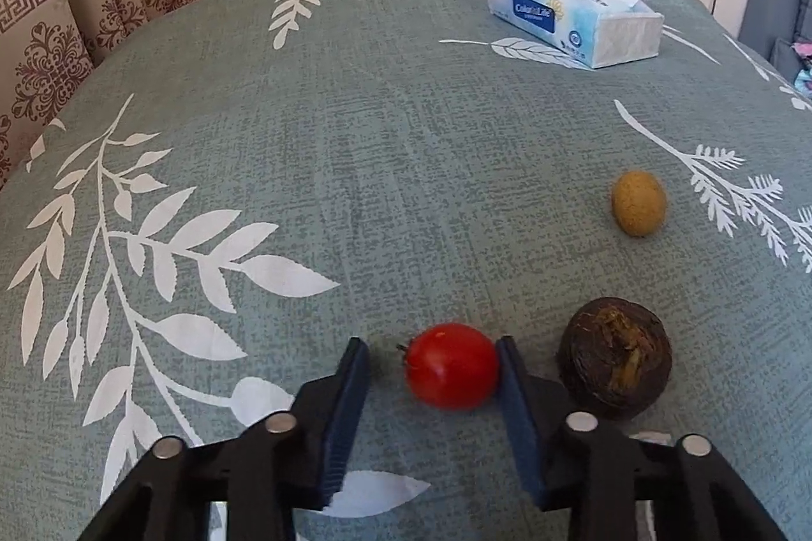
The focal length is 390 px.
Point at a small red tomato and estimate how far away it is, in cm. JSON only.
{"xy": [451, 363], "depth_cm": 10.6}
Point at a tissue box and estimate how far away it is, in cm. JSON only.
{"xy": [550, 3], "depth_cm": 23.1}
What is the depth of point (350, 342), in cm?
11.9
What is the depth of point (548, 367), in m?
0.123
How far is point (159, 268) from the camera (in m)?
0.146
